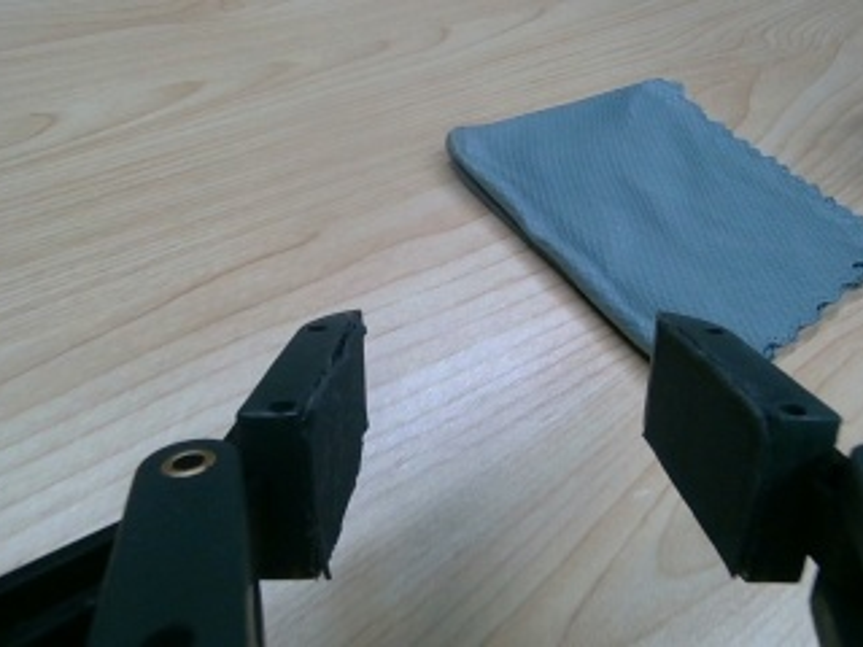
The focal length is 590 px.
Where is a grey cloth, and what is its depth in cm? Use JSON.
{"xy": [678, 222], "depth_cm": 20.3}
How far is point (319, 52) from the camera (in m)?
0.246
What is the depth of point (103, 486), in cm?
12.2
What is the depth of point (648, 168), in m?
0.223
